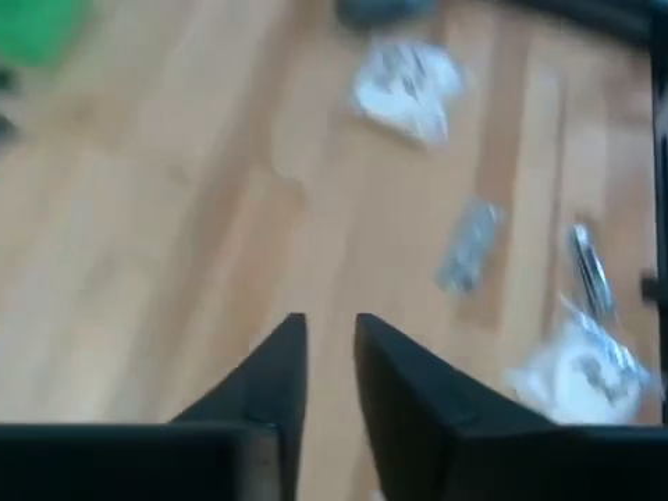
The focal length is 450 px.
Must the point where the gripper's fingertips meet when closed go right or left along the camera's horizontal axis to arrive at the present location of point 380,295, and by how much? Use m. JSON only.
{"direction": "right", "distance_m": 0.034}

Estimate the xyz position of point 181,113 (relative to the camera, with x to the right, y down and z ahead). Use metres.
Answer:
(-0.127, -0.114, 0.367)

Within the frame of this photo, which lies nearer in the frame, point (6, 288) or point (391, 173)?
point (6, 288)

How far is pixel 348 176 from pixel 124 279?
19.5 centimetres

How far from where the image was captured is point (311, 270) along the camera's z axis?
34.5 cm

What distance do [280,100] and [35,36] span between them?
0.697 ft

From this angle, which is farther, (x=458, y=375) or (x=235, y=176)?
(x=235, y=176)

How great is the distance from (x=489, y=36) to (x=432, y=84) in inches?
5.31

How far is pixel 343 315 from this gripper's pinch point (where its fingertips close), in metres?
0.230

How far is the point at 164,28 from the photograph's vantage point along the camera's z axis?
0.393 metres

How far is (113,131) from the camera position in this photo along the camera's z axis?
1.137 ft

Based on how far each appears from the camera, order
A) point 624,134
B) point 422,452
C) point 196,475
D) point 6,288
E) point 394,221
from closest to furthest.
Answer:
point 196,475, point 422,452, point 6,288, point 394,221, point 624,134

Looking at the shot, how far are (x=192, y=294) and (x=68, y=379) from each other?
96 mm

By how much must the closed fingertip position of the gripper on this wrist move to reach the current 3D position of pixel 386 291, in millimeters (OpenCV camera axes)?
(39, 12, 243)

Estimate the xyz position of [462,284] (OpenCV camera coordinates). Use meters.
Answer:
(0.102, 0.027, 0.371)

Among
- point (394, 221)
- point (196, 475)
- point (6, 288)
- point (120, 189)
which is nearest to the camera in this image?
point (196, 475)

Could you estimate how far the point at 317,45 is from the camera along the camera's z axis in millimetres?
426

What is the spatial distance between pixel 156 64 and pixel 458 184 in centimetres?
28.3

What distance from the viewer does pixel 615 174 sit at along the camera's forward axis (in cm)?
45.3

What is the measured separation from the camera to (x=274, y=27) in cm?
42.2

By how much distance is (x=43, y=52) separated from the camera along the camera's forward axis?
356 mm

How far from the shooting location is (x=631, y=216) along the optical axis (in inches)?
17.28

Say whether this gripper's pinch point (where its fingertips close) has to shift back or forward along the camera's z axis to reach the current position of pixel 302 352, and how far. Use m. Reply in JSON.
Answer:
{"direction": "back", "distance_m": 0.029}

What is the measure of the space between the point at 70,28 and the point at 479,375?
44.2cm

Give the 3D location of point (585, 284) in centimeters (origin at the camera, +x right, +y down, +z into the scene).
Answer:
(21.2, 2.9, 39.8)

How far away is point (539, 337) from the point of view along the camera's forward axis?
37.0cm

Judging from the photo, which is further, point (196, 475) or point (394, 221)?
point (394, 221)
